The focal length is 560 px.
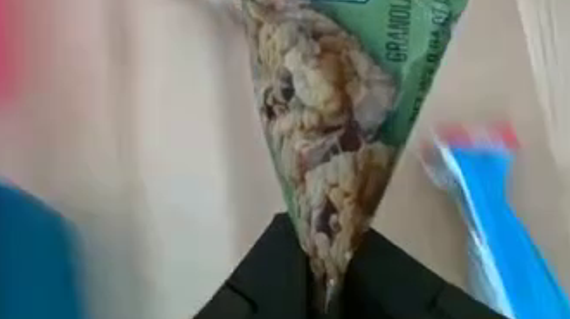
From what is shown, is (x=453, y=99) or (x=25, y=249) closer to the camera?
(x=25, y=249)

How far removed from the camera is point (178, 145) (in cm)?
26.6

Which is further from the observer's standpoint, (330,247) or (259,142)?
(259,142)

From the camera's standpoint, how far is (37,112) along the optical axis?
0.892 feet

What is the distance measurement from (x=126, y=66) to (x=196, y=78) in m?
0.036

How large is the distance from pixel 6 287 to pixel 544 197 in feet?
0.816

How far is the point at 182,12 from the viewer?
0.909 ft

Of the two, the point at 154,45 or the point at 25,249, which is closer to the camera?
the point at 25,249

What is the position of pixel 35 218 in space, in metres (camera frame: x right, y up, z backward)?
(-0.103, -0.024, -0.226)

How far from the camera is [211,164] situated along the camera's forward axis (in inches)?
10.38

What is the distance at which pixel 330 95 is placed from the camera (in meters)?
0.083

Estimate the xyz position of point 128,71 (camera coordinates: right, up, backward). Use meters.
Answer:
(-0.078, 0.044, -0.273)

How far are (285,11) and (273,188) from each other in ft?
0.584

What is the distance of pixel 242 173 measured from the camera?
0.262 meters

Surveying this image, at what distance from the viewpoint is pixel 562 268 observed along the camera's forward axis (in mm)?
248

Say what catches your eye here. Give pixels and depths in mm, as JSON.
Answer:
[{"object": "bar", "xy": [344, 76], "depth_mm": 83}]

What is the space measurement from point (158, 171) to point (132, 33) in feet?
0.238

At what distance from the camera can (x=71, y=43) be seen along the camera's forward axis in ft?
0.909
